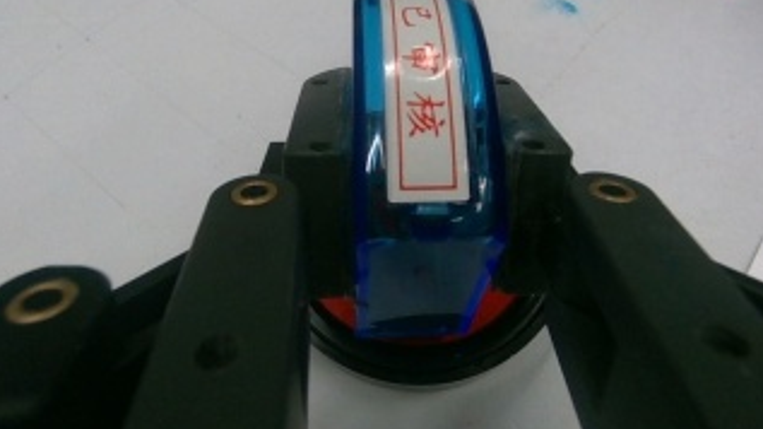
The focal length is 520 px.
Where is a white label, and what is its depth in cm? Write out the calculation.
Position in the image: (427, 153)
Edges: (386, 96), (461, 94)
Span in the image = √((461 - 386)² + (96 - 94)²) = 75 px
Real span ≈ 1.2 cm
Depth = focal length × real span / span in the image = 520 × 1.2 / 75 = 8.3 cm
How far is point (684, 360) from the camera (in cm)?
4.9
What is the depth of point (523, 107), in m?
0.09
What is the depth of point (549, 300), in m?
0.09
